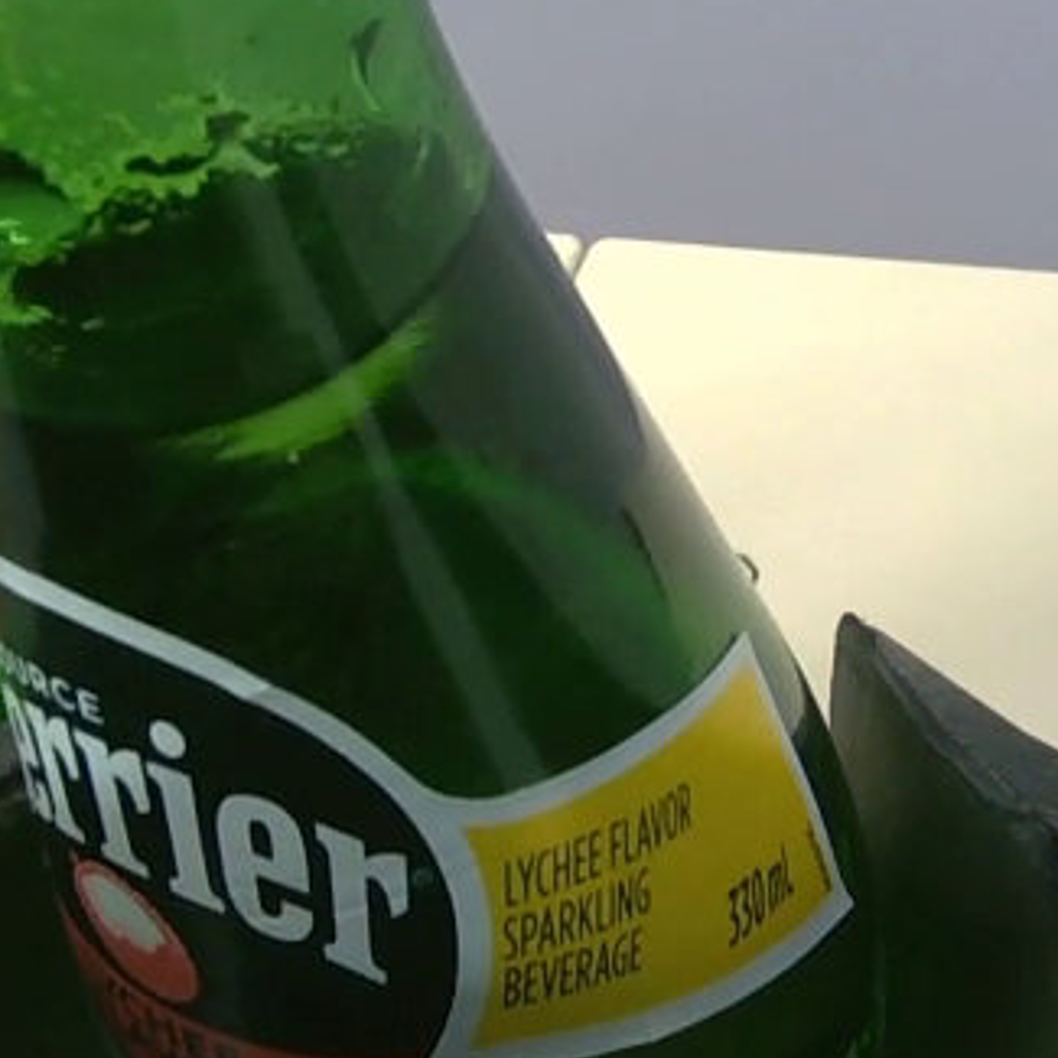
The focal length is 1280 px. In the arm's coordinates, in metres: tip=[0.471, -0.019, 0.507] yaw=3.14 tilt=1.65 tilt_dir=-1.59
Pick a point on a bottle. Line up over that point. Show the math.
Bottle: at (428, 763)
Where the gripper would land: (615, 907)
Error right in the picture ≈ 0.008 m (as if seen from straight overhead; perspective puts the point's pixel left of the landing spot)
Error up in the picture ≈ -0.051 m (as if seen from straight overhead; perspective puts the point's pixel above the landing spot)
Picture right, in the arm's axes = (cos(yaw), sin(yaw)) = (cos(3.14), sin(3.14)) = (-1.000, 0.002)
Picture up, in the arm's axes = (-sin(yaw), cos(yaw)) = (-0.002, -1.000)
Move = error right × picture right + error up × picture up = 0.008 × (-1.000, 0.002) + (-0.051) × (-0.002, -1.000) = (-0.008, 0.051) m
New position = tip + move = (0.471, -0.019) + (-0.008, 0.051) = (0.463, 0.032) m
Length of the move = √((-0.008)² + 0.051²) = 0.052 m
Lined up to begin with (within 0.02 m)? 0.052 ≥ 0.02, so no
